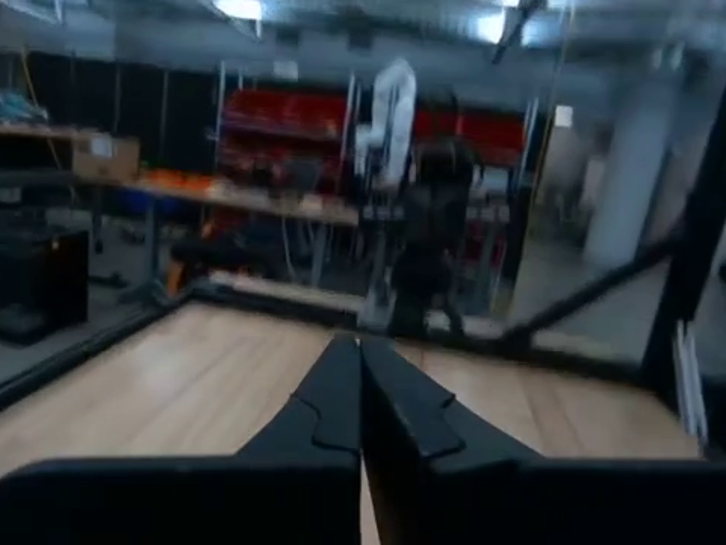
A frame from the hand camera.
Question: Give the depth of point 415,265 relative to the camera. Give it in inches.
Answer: ~29.3 in

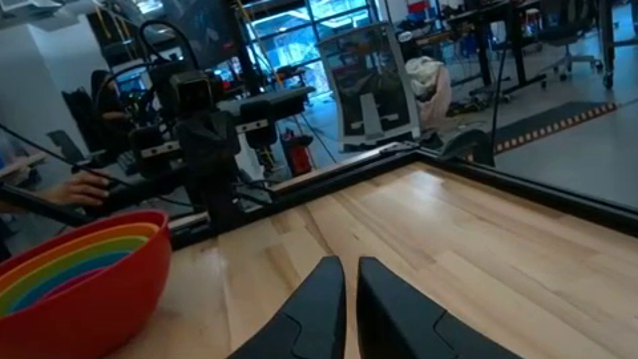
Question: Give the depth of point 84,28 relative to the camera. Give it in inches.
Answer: ~193.3 in

